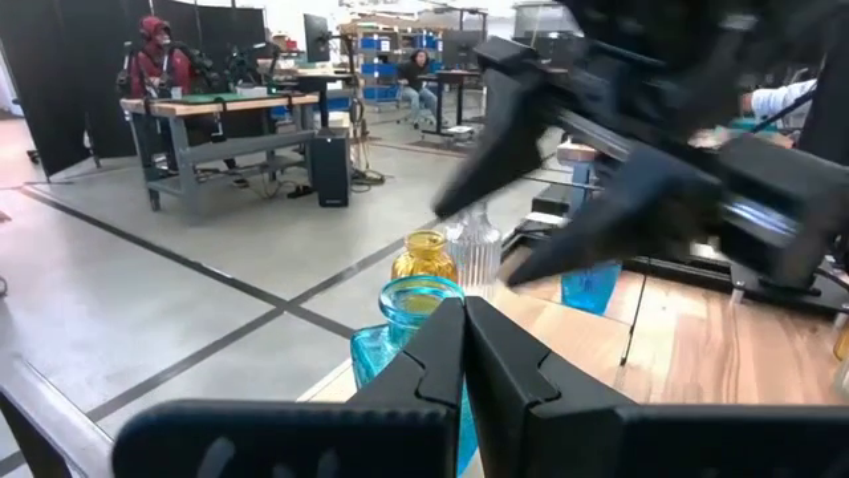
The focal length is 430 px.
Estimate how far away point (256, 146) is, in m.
3.40
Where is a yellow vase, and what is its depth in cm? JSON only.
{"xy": [426, 259], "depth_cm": 34.0}
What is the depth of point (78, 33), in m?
3.87
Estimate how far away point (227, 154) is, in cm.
325.7
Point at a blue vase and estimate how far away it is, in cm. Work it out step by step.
Pixel: (588, 286)
Opposite edges: (561, 288), (613, 288)
Size in pixels = 613 - 561 = 52 px
Actual size ~ 6.0 cm
Distance = focal length * actual size / size in pixels = 430 * 6.0 / 52 = 49.6 cm
